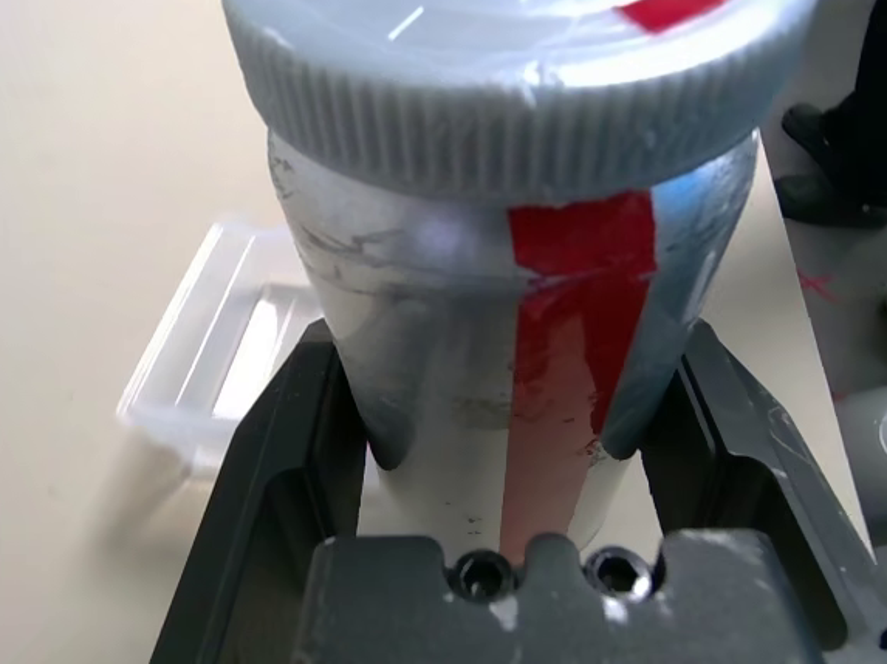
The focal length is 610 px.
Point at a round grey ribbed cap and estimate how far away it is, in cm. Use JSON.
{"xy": [476, 61], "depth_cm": 4.8}
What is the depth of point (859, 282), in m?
1.27
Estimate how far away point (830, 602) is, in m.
0.07
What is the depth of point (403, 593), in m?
0.06
